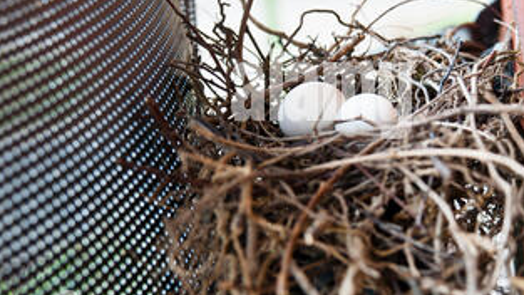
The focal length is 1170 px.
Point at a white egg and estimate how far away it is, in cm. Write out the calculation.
Pixel: (308, 109)
Endpoints: (280, 126), (340, 93)
Size in the image = sqrt((340 - 280)^2 + (126 - 93)^2) = 68 px
True size ≈ 3.1 cm
Depth = focal length * true size / size in the image = 1170 * 3.1 / 68 = 53.3 cm
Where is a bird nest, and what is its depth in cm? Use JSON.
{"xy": [357, 195], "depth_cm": 47.3}
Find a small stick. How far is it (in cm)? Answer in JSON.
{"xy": [248, 7], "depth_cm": 52.1}
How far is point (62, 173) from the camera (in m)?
0.45
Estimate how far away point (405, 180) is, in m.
0.46
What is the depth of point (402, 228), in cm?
46.4
